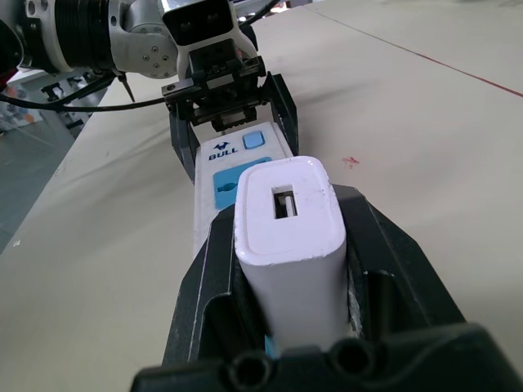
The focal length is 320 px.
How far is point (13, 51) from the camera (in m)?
0.239
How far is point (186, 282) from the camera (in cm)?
6.5
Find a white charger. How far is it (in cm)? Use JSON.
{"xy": [289, 228], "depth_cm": 6.9}
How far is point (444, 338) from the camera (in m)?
0.049
